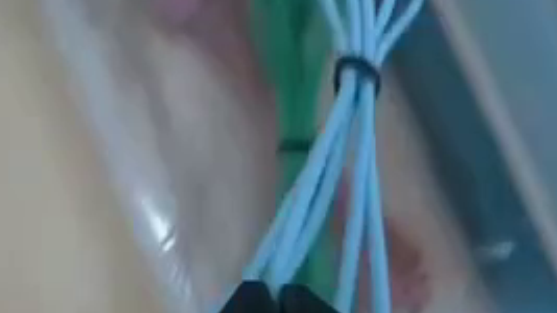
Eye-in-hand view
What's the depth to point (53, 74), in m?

0.234 m

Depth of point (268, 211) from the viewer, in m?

0.246 m

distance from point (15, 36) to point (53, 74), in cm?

1.8 cm

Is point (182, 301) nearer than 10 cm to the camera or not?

no

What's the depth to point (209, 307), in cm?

23.0 cm

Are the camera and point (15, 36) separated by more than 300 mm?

no

